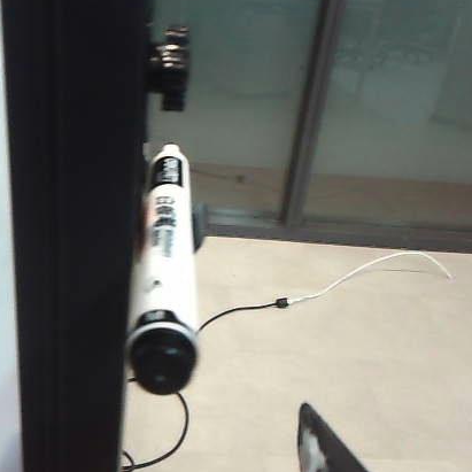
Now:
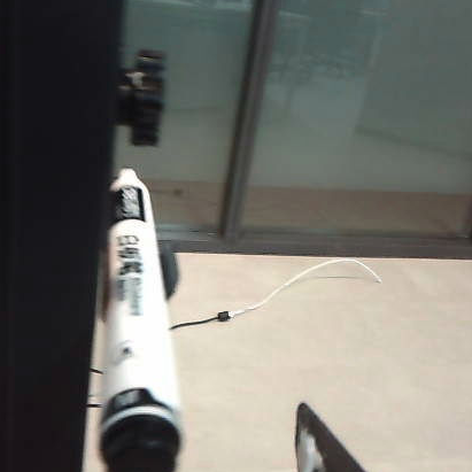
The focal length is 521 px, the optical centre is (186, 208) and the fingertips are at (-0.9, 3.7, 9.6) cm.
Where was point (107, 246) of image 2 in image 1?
[144, 200]
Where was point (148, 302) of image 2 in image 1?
[178, 249]
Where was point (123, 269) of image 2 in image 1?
[158, 222]
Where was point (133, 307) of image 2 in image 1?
[165, 251]
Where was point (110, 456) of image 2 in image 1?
[137, 358]
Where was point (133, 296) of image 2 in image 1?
[166, 243]
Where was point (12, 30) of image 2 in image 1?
[56, 11]
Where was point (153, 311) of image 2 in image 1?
[182, 256]
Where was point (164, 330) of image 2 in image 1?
[191, 271]
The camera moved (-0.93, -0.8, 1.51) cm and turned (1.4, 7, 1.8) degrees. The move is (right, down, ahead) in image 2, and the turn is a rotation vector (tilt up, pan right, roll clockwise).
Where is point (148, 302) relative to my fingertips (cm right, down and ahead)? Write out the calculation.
Match in image 1: (178, 249)
Lens distortion: small
With the camera's turn undone = (178, 249) rotated by (-1.4, -7, -1.8) degrees = (115, 264)
Shift in y = 264 - 302 = -38 px
Pixels from centre = 264 - 208 = 56 px
Depth = (focal length · move down - pixels from centre · move ahead) / shift = (521 · (-0.8) - 56 · 1.51) / (-38) = (-416.8 - 84.56) / (-38) = -501.36 / (-38) = 13.2 cm
Right of the camera = (x - centre x) · depth / focal length = (148 - 186) · 13.2 / 521 = -1.0 cm
Down from the camera = (y - centre y) · depth / focal length = (302 - 208) · 13.2 / 521 = 2.4 cm
From the fingertips = (right, down, depth) - fingertips = (-1.0, 2.4, 13.2) - (-0.9, 3.7, 9.6) = (-0.1, -1.3, 3.6) cm
Is that point where the fingertips would close? no
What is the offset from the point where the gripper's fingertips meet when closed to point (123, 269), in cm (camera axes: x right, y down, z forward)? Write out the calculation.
Match in image 1: (158, 222)
Lens distortion: small
With the camera's turn undone = (158, 222) rotated by (-1.4, -7, -1.8) degrees = (94, 237)
Shift in y = 237 - 269 = -32 px
Pixels from centre = 237 - 208 = 29 px
Depth = (focal length · move down - pixels from centre · move ahead) / shift = (521 · (-0.8) - 29 · 1.51) / (-32) = (-416.8 - 43.79) / (-32) = -460.59 / (-32) = 14.4 cm
Right of the camera = (x - centre x) · depth / focal length = (123 - 186) · 14.4 / 521 = -1.7 cm
Down from the camera = (y - centre y) · depth / focal length = (269 - 208) · 14.4 / 521 = 1.7 cm
From the fingertips = (right, down, depth) - fingertips = (-1.7, 1.7, 14.4) - (-0.9, 3.7, 9.6) = (-0.8, -2.0, 4.8) cm
Is that point where the fingertips would close? no
